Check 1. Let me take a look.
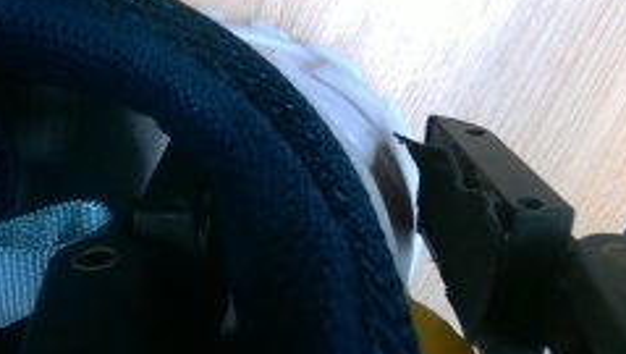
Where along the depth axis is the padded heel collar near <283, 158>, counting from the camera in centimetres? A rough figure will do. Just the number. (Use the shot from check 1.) 8
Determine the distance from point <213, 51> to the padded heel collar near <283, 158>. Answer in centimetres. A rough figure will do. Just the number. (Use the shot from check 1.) 2
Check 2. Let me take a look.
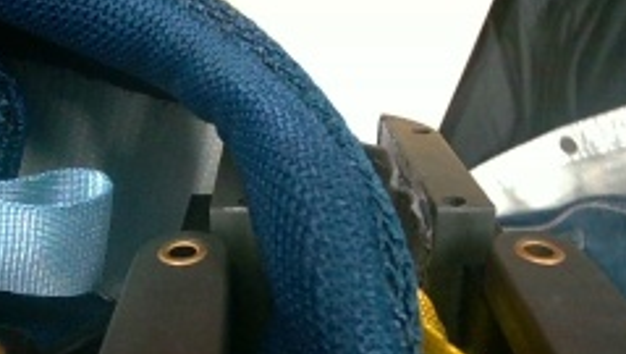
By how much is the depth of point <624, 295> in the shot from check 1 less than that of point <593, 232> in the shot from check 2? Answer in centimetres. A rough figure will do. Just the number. 42
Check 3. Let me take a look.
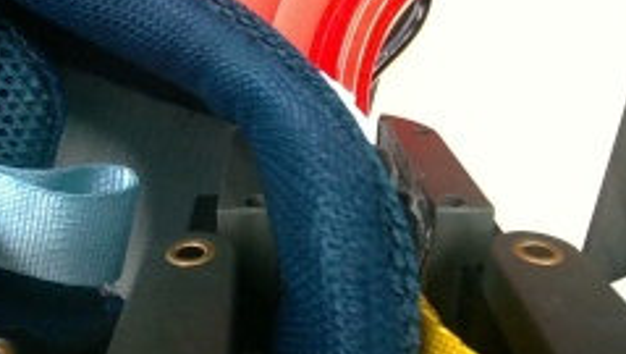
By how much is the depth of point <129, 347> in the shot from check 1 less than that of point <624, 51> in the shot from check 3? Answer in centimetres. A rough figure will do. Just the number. 42
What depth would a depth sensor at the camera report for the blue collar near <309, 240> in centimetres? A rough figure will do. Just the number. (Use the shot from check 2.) 8
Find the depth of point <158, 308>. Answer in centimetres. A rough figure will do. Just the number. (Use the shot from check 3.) 7
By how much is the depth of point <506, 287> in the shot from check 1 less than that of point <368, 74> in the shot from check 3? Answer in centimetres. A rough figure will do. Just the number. 10
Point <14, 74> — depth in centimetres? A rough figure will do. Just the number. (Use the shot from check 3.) 11
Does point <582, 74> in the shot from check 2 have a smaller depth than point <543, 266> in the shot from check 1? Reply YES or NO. NO
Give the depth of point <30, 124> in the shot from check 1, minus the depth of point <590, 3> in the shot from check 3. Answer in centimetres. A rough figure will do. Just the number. -37
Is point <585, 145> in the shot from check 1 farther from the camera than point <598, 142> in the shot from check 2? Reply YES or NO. NO
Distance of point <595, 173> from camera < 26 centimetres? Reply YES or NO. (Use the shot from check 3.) NO
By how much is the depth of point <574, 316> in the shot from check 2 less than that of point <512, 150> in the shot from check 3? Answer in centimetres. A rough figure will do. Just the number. 42
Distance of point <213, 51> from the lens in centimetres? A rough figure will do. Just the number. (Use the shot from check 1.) 8
